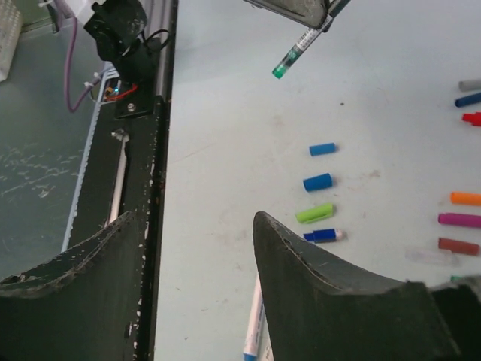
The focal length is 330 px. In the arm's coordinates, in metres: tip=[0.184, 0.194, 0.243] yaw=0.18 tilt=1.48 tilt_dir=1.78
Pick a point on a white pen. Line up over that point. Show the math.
White pen: pixel (255, 317)
Where the gripper would land: (258, 319)
Error right in the picture: about -0.001 m
Error up in the picture: about -0.001 m
Picture right, in the arm's axes = (cos(yaw), sin(yaw)) = (cos(0.18), sin(0.18)) = (0.984, 0.179)
Picture up, in the arm's axes = (-sin(yaw), cos(yaw)) = (-0.179, 0.984)
Move = error right * picture right + error up * picture up = -0.001 * (0.984, 0.179) + (-0.001) * (-0.179, 0.984) = (-0.001, -0.001) m
Goal = tip + move = (0.184, 0.194) + (-0.001, -0.001) = (0.183, 0.193) m
Length of the move = sqrt((-0.001)^2 + (-0.001)^2) = 0.001 m
Already lined up (within 0.02 m)? 0.001 < 0.02, so yes
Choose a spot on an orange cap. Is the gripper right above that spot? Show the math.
Orange cap: pixel (459, 197)
Where the gripper would land: (258, 319)
Error right in the picture: about 0.222 m
Error up in the picture: about 0.104 m
Picture right, in the arm's axes = (cos(yaw), sin(yaw)) = (cos(0.18), sin(0.18)) = (0.984, 0.179)
Picture up, in the arm's axes = (-sin(yaw), cos(yaw)) = (-0.179, 0.984)
Move = error right * picture right + error up * picture up = 0.222 * (0.984, 0.179) + 0.104 * (-0.179, 0.984) = (0.200, 0.142) m
Goal = tip + move = (0.184, 0.194) + (0.200, 0.142) = (0.384, 0.336) m
Length of the move = sqrt(0.200^2 + 0.142^2) = 0.245 m
Lined up (within 0.02 m)? 0.245 >= 0.02, so no
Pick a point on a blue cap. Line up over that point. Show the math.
Blue cap: pixel (316, 183)
Where the gripper would land: (258, 319)
Error right in the picture: about 0.085 m
Error up in the picture: about 0.143 m
Picture right, in the arm's axes = (cos(yaw), sin(yaw)) = (cos(0.18), sin(0.18)) = (0.984, 0.179)
Picture up, in the arm's axes = (-sin(yaw), cos(yaw)) = (-0.179, 0.984)
Move = error right * picture right + error up * picture up = 0.085 * (0.984, 0.179) + 0.143 * (-0.179, 0.984) = (0.058, 0.156) m
Goal = tip + move = (0.184, 0.194) + (0.058, 0.156) = (0.242, 0.350) m
Length of the move = sqrt(0.058^2 + 0.156^2) = 0.166 m
Already lined up (within 0.02 m)? 0.166 >= 0.02, so no
